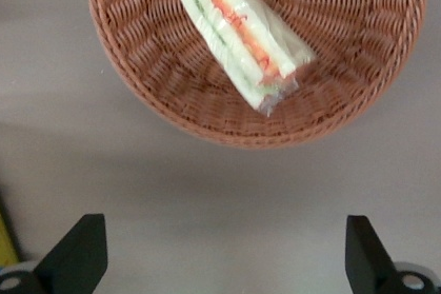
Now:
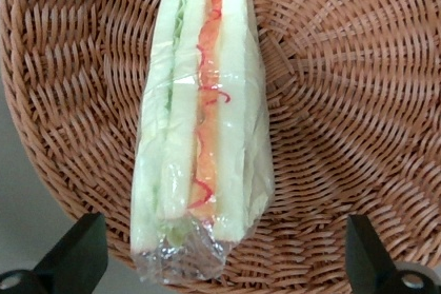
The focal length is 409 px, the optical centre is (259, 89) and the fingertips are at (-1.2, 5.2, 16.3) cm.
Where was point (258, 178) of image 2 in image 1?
[291, 44]
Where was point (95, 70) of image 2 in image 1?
[178, 66]
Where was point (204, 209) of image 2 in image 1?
[270, 67]
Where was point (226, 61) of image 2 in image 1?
[232, 2]
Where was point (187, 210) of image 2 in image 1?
[264, 73]
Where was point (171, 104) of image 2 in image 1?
[223, 39]
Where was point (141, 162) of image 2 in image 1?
[230, 72]
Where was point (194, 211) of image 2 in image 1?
[266, 71]
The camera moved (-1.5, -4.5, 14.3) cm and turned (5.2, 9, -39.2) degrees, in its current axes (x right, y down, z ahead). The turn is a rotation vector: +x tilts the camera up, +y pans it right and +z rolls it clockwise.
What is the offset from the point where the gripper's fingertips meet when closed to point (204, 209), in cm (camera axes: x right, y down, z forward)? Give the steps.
Match in image 1: (270, 67)
Lens distortion: small
Without the rotation = (270, 67) rotated by (-5.2, -9, 39.2) degrees = (210, 92)
Disparity in y = 92 − 209 = -117 px
Pixels from centre = 92 − 89 = 3 px
Depth = (focal length × move down − pixels from centre × move ahead) / disparity = (409 × (-4.5) − 3 × 14.3) / (-117) = (-1840.5 − 42.9) / (-117) = -1883.4 / (-117) = 16.1 cm
Right of the camera = (x − centre x) × depth / focal length = (204 − 259) × 16.1 / 409 = -2.2 cm
Down from the camera = (y − centre y) × depth / focal length = (209 − 89) × 16.1 / 409 = 4.7 cm
Offset = (right, down, depth) − fingertips = (-2.2, 4.7, 16.1) − (-1.2, 5.2, 16.3) = (-1.0, -0.5, -0.2) cm
Between the fingers? yes
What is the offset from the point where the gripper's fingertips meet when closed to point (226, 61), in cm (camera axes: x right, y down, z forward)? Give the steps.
Match in image 1: (232, 2)
Lens distortion: small
Without the rotation = (232, 2) rotated by (-5.2, -9, 39.2) degrees = (221, 18)
Disparity in y = 18 − 61 = -43 px
Pixels from centre = 18 − 89 = -71 px
Depth = (focal length × move down − pixels from centre × move ahead) / disparity = (409 × (-4.5) − (-71) × 14.3) / (-43) = (-1840.5 − (-1015.3)) / (-43) = -825.2 / (-43) = 19.2 cm
Right of the camera = (x − centre x) × depth / focal length = (226 − 259) × 19.2 / 409 = -1.5 cm
Down from the camera = (y − centre y) × depth / focal length = (61 − 89) × 19.2 / 409 = -1.3 cm
Offset = (right, down, depth) − fingertips = (-1.5, -1.3, 19.2) − (-1.2, 5.2, 16.3) = (-0.3, -6.5, 2.9) cm
Between the fingers? no
